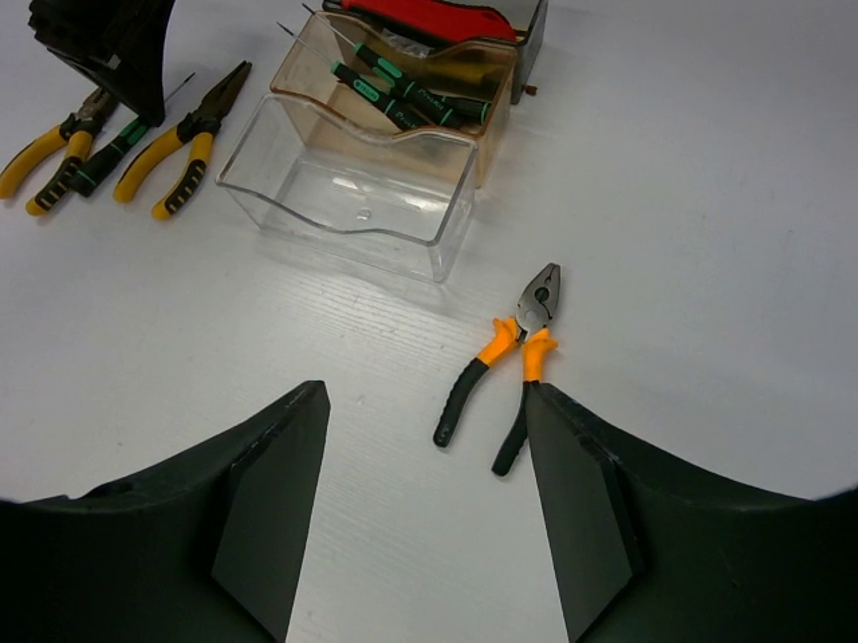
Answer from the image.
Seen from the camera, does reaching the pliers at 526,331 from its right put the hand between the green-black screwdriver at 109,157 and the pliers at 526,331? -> no
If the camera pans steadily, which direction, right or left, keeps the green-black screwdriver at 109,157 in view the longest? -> left
